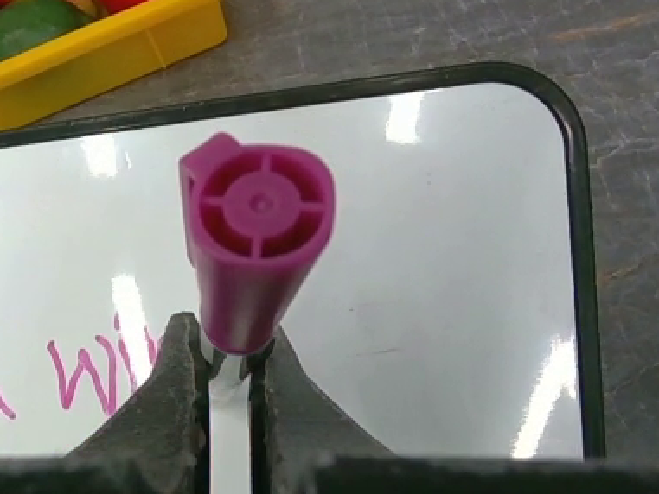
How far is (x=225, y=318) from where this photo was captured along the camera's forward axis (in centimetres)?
8.2

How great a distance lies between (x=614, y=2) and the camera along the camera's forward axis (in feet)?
1.474

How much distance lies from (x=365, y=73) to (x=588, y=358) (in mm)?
297

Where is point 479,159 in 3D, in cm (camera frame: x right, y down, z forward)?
(4.1, -2.4, 19.3)

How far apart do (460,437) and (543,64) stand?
30.2 centimetres

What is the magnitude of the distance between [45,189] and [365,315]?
10.8cm

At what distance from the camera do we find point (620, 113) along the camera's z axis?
410 millimetres

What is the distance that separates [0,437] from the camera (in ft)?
0.715

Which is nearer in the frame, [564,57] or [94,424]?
[94,424]

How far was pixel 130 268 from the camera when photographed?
20.7 cm

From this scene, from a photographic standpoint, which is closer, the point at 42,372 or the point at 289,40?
the point at 42,372

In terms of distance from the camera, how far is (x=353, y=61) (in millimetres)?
455

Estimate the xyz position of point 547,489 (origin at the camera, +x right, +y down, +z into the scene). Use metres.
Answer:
(0.011, 0.012, 0.035)

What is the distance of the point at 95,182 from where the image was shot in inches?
8.05

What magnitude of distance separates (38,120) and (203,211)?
45.7 cm

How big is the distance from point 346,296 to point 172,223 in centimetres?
5.7

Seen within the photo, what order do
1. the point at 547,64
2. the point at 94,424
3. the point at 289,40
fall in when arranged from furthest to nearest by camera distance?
the point at 289,40 → the point at 547,64 → the point at 94,424

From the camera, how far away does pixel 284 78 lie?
17.97 inches

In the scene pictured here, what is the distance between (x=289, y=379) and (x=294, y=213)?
0.052 m

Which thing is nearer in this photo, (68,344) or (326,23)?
(68,344)

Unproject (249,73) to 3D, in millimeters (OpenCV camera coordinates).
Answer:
(-55, -119, 462)

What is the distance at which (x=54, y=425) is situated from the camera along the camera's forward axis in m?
0.215

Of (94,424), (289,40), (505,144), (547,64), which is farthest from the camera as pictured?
(289,40)
